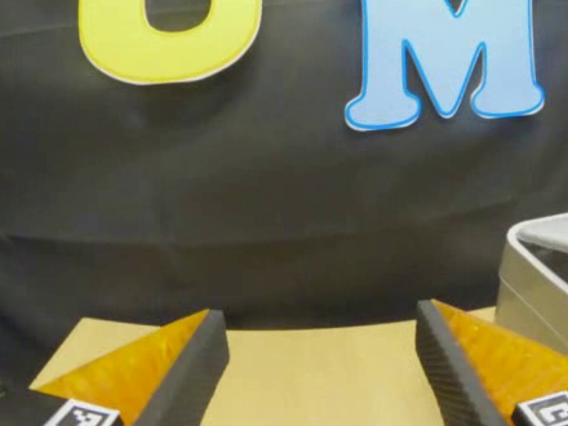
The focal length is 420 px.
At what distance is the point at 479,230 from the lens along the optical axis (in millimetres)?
675

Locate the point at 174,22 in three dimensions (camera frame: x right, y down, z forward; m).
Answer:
(-0.177, -0.328, 0.563)

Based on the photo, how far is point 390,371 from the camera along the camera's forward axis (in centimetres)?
57.7

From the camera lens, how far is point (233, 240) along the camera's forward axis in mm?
678

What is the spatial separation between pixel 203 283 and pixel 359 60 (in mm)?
495

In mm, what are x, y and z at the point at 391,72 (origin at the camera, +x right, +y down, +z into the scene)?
(165, -239, 579)

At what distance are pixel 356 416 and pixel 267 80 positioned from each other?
1.847 feet

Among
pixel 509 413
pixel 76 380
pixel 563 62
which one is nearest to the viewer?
pixel 509 413

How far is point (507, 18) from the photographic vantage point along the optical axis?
54.2 centimetres

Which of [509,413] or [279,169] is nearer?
[509,413]

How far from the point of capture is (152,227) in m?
0.671

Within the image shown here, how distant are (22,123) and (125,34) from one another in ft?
0.866

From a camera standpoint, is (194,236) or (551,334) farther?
(194,236)

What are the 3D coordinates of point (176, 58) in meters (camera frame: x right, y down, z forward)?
(-0.166, -0.255, 0.562)

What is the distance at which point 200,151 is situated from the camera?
623mm

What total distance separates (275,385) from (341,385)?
9.5 cm

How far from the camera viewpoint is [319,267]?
69.7 cm

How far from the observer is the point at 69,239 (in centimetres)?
68.4

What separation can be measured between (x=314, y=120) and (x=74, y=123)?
394mm

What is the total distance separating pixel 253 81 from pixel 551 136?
53.4 centimetres

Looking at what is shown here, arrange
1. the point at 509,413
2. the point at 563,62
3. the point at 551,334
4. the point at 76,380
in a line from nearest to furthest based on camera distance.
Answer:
the point at 509,413 < the point at 76,380 < the point at 551,334 < the point at 563,62

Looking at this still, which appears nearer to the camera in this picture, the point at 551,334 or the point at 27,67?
the point at 551,334

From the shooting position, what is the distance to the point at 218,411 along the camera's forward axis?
52.6 centimetres
